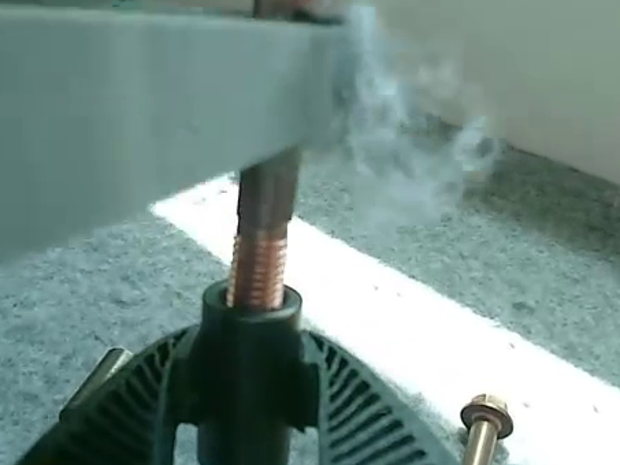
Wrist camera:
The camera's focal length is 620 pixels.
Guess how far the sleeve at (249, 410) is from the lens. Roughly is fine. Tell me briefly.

4 in or so.

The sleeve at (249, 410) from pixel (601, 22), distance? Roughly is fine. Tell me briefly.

I'd say 15 in.

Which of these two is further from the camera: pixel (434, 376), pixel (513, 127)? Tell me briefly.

Probably pixel (513, 127).

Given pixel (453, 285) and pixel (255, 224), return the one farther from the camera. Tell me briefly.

My answer is pixel (453, 285).

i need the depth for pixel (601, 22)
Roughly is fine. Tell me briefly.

16 in from the camera.

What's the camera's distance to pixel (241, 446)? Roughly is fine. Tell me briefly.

Somewhere near 5 in.

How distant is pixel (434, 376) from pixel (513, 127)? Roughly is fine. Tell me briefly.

Looks like 10 in.

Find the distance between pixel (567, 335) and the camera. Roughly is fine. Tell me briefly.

It's about 12 in away.

